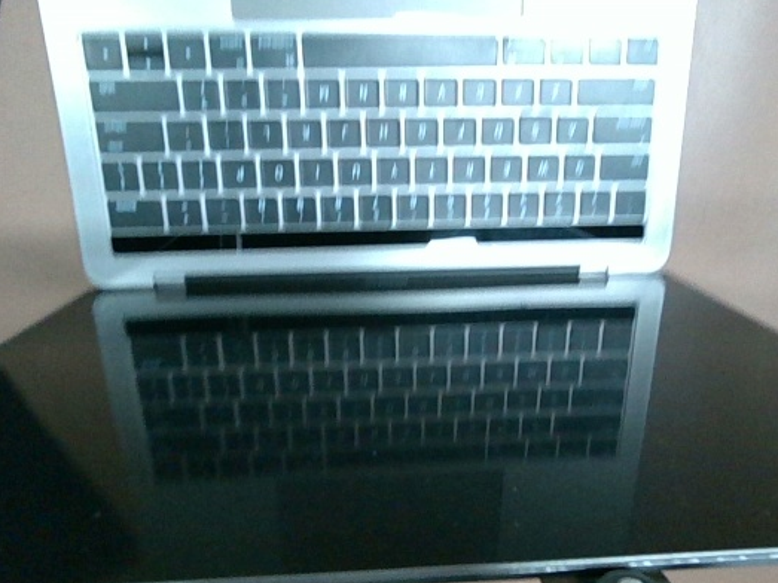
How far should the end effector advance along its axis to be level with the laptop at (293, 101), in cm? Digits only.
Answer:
12.1
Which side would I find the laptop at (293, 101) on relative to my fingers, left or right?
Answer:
left
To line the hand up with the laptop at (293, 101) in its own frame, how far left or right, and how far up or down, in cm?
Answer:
left by 4.3, up by 14.1
